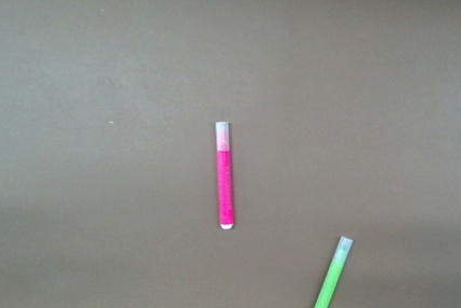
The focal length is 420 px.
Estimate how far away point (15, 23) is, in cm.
50.7
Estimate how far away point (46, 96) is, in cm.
51.6
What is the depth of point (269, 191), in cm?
52.3
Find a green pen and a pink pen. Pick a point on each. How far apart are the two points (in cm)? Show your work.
Green pen: at (344, 247), depth ≈ 52.1 cm
Pink pen: at (225, 183), depth ≈ 51.6 cm
Offset in the image plane ≈ 16.8 cm
Depth offset = 52.1 − 51.6 = 0.5 cm
Straight-line distance = √(offset in the image plane² + depth offset²) = √(16.8² + 0.5²) = 16.8 cm
